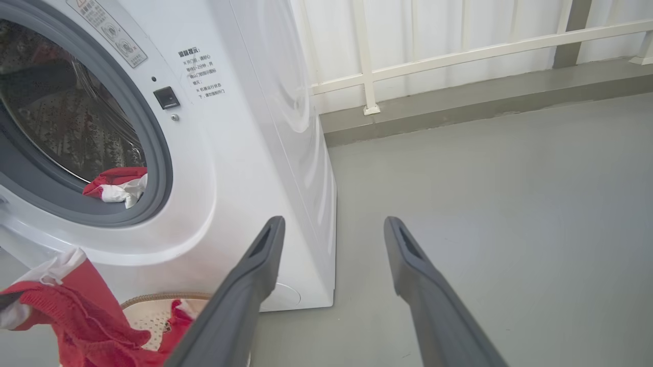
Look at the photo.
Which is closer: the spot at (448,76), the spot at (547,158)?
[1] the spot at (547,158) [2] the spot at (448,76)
[1]

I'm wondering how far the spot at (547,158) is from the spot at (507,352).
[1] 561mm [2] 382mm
[1]

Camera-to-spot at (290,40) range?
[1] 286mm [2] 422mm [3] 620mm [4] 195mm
[2]

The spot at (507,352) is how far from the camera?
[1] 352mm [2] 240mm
[1]

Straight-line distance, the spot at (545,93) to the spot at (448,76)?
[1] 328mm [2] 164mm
[1]

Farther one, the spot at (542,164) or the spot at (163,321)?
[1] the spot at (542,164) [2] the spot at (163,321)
[1]

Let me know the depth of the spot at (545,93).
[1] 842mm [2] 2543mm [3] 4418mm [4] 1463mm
[1]

